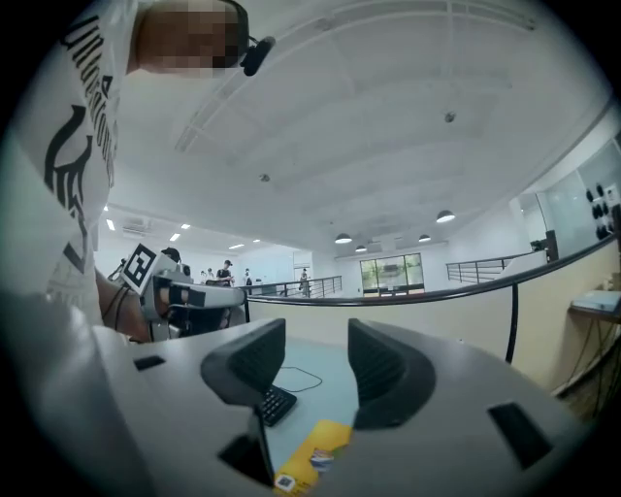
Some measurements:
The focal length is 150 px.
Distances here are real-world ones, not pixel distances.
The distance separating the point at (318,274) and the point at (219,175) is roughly 5.1m.
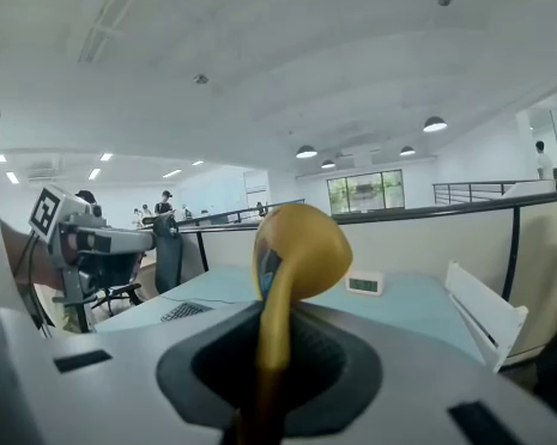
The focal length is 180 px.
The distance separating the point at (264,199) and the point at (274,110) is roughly 2.9m.
